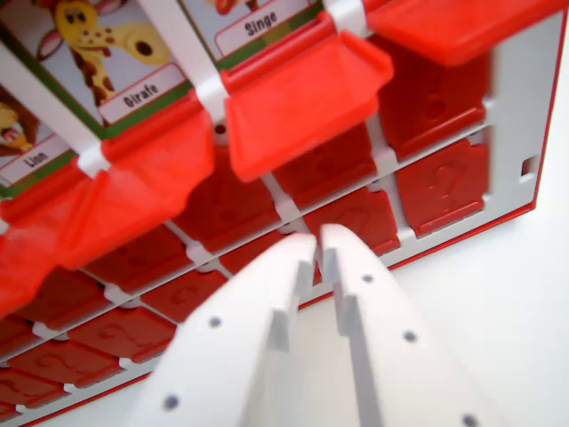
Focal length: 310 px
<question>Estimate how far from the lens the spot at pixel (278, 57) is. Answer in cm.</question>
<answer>6.5 centimeters from the camera.</answer>
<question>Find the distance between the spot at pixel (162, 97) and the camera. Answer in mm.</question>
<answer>About 72 millimeters from the camera.</answer>
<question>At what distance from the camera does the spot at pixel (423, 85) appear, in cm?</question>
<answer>Close to 7.5 centimeters.</answer>
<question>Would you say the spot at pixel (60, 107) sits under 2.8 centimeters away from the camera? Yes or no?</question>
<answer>no</answer>
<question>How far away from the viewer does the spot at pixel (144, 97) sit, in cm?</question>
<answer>7.1 centimeters or so.</answer>
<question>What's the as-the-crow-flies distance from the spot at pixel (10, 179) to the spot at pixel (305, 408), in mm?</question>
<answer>Estimated: 136 millimeters.</answer>
